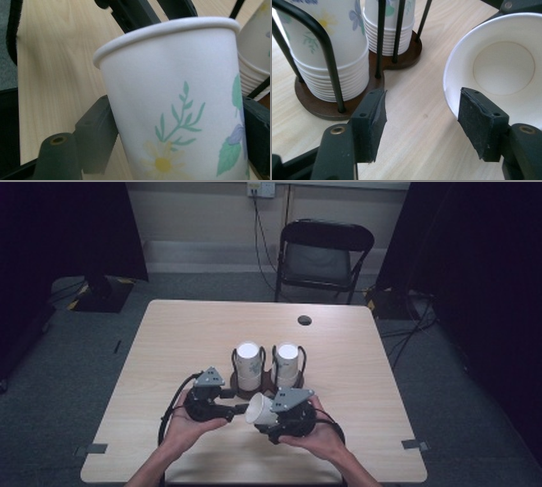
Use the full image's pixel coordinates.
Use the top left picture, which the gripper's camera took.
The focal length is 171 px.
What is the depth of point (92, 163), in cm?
7.0
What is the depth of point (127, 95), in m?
0.063
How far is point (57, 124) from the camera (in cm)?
18.3
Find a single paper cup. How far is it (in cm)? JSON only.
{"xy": [177, 105], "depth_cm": 5.9}
